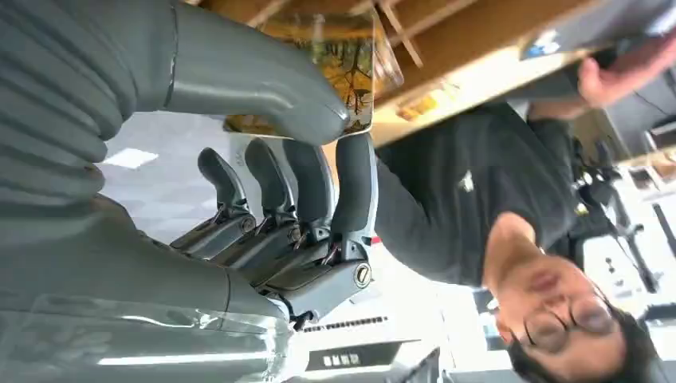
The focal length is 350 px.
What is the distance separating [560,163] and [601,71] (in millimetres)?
210

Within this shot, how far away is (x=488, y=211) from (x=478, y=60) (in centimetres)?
52.8

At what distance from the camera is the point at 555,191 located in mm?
692

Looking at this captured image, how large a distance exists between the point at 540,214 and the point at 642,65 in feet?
0.963

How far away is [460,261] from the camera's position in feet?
2.144

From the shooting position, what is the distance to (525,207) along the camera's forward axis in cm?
67.6

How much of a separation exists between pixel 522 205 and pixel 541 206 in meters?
0.045

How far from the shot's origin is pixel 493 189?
26.57 inches

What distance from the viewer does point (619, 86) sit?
545 mm

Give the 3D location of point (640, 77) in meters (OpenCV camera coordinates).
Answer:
(0.464, -0.178, 0.524)

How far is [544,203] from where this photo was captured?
2.252ft

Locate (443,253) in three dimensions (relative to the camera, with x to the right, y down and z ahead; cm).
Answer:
(19.8, 11.2, 65.0)

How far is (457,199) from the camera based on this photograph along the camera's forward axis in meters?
0.665

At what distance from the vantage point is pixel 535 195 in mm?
686

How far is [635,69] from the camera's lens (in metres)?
0.524

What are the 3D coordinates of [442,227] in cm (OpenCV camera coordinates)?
(19.8, 6.4, 65.4)
